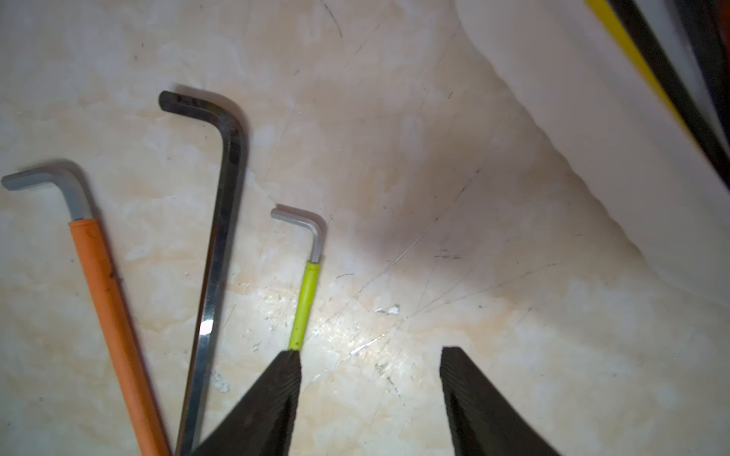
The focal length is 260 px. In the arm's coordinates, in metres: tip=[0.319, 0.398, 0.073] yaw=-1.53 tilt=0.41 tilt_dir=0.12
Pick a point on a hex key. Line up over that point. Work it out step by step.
Hex key: pixel (183, 105)
Spot straight below the gripper: (370, 311)
Offset right in the image ~ -0.099 m
Offset up in the image ~ 0.108 m
Image right, in the arm's axes = (cos(yaw), sin(yaw)) = (cos(-1.53), sin(-1.53)) = (0.041, -0.999)
Image up, in the arm's axes = (-sin(yaw), cos(yaw)) = (0.999, 0.041)
Move = offset right * image right + offset up * image up = -0.099 * (0.041, -0.999) + 0.108 * (0.999, 0.041) = (0.104, 0.103) m
Target = tip + move = (0.319, 0.398) + (0.104, 0.103) = (0.423, 0.501) m
Distance to move = sqrt(0.104**2 + 0.103**2) = 0.146 m
Lined up to begin with (within 0.02 m)? 0.146 >= 0.02, so no
